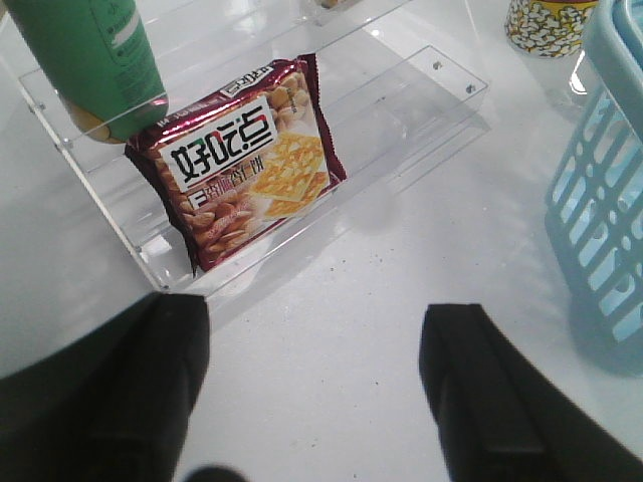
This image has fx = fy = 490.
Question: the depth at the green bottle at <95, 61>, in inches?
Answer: The green bottle at <95, 61> sits about 11.2 inches away.

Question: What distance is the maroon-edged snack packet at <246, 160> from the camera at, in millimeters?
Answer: Depth: 345 millimeters.

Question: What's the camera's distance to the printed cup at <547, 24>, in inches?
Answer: Its depth is about 19.8 inches.

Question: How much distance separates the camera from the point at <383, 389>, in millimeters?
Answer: About 347 millimeters from the camera.

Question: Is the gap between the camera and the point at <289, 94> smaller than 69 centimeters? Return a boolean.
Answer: true

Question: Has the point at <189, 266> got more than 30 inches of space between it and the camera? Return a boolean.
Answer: false

